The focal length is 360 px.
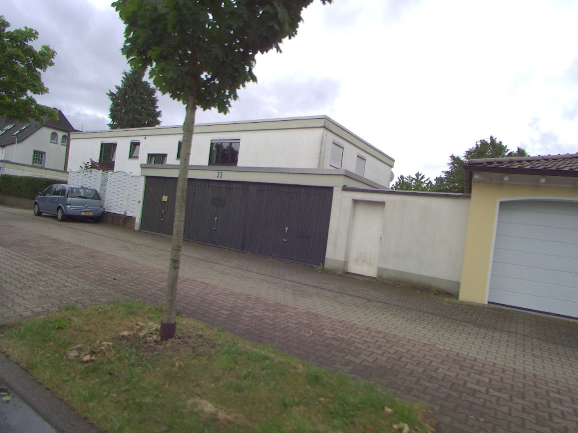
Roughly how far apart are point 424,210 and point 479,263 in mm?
1870

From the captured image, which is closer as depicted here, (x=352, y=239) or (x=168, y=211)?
(x=352, y=239)

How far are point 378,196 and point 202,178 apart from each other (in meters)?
6.98

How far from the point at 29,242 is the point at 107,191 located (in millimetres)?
8679

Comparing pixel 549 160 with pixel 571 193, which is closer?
pixel 571 193

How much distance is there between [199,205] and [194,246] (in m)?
1.83

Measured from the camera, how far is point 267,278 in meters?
8.04

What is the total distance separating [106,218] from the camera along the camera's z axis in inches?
677

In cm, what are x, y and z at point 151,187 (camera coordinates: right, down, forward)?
(-581, -117, 1538)

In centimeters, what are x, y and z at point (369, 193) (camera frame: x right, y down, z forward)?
(219, -60, 957)

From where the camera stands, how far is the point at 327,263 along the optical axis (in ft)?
33.2

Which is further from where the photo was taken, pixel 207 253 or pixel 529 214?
pixel 207 253

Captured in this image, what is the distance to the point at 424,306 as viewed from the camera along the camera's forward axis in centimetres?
671

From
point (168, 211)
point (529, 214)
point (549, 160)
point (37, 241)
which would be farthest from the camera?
point (168, 211)

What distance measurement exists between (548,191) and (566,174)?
1.78 feet

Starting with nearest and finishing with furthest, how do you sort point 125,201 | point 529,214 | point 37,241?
1. point 529,214
2. point 37,241
3. point 125,201

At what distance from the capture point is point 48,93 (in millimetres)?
14158

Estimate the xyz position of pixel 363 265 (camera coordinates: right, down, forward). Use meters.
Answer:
(2.06, 1.31, 9.76)

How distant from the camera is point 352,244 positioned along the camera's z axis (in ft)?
32.8

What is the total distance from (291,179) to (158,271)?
16.7ft

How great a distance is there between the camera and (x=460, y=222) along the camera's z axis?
821 cm

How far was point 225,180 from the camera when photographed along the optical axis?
41.8 ft

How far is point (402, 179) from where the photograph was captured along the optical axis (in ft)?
146
